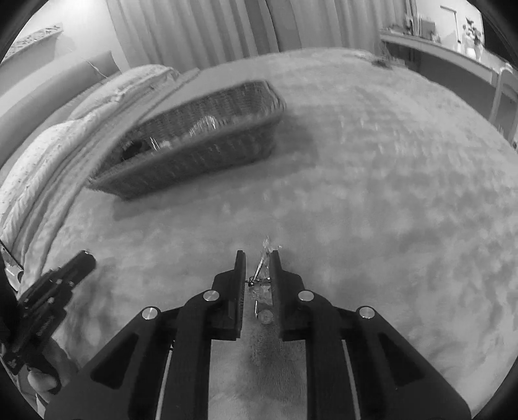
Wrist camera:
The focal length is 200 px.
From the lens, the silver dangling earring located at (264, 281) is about 12.2 centimetres away.
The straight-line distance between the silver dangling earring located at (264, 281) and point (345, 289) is 5.5 centimetres.
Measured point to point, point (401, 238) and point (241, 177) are 17.1 centimetres apart.
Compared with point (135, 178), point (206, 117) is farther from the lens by 4.0 centimetres.
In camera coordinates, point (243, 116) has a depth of 31.2 centimetres.
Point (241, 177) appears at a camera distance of 21.7 centimetres.
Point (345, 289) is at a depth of 11.7 centimetres.
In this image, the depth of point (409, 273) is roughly 10.9 centimetres.
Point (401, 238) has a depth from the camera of 12.7 centimetres.
